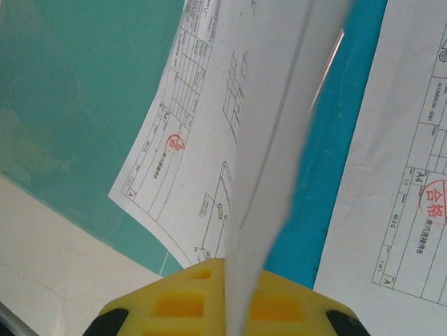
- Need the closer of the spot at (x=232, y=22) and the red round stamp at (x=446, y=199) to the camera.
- the red round stamp at (x=446, y=199)
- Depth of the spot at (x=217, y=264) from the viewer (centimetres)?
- 8.6 centimetres
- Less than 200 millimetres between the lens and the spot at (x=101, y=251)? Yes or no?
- no
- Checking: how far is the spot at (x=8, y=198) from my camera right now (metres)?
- 0.297 metres
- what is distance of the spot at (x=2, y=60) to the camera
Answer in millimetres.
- 282 millimetres
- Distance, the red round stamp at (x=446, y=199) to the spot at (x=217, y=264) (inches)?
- 5.8 inches
